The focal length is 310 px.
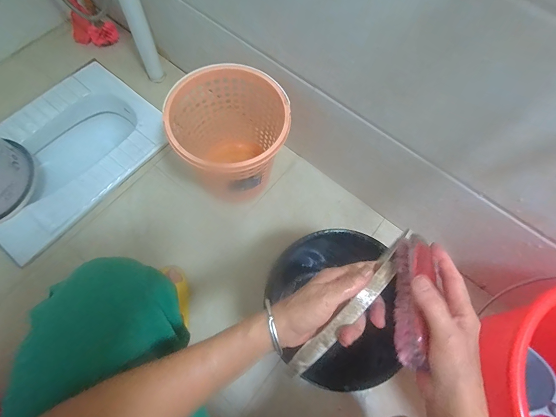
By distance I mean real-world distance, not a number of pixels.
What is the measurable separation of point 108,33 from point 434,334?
4.074 feet

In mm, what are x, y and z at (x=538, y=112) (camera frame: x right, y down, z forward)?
(363, -134, 438)

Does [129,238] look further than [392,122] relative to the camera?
Yes

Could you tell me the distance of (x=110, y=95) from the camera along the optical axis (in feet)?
3.486

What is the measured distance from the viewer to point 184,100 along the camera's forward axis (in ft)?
2.334

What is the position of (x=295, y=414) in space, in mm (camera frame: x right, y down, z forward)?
(39, 460, 701)

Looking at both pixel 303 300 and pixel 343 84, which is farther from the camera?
pixel 343 84

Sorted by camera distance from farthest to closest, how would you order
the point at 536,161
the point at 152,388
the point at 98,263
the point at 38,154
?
the point at 38,154 > the point at 536,161 > the point at 98,263 > the point at 152,388

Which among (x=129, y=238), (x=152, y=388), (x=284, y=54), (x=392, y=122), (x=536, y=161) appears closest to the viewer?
(x=152, y=388)

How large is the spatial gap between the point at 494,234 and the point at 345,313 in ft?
1.633

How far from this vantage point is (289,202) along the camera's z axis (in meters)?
0.881

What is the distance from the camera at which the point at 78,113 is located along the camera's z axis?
1024 millimetres

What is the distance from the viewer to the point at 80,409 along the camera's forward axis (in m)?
0.265

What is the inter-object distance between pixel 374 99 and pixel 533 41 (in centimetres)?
26.3

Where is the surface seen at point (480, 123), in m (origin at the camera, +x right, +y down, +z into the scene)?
(0.321, -0.135, 0.498)

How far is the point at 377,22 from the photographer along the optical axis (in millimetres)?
496

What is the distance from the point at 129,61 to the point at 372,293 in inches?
44.87

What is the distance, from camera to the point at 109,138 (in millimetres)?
1108

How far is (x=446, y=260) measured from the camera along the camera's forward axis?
1.069 ft

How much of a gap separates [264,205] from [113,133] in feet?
2.087

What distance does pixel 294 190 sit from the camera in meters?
0.892

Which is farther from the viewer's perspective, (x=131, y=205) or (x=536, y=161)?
(x=131, y=205)

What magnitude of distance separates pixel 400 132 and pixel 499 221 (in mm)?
261
